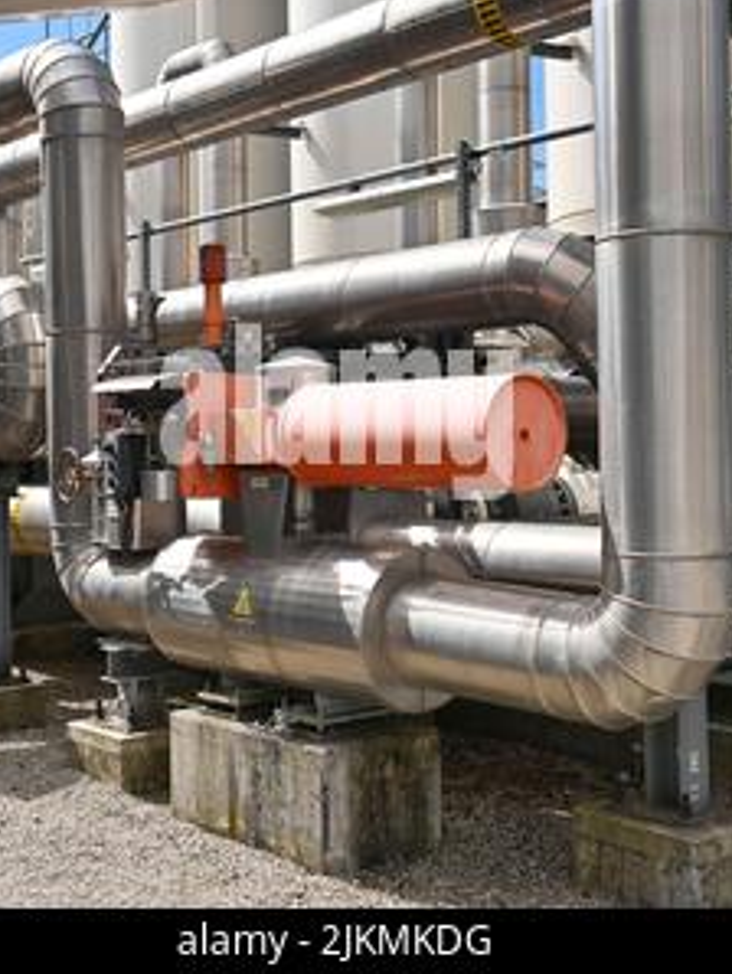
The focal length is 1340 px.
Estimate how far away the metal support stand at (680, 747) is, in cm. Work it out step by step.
Endpoints: (684, 702), (687, 817)
True size ≈ 34.3 cm
Apparent size = sqrt((687 - 684)^2 + (817 - 702)^2) = 115 px
Distance from the camera = focal length * true size / apparent size = 1340 * 34.3 / 115 = 399.7 cm
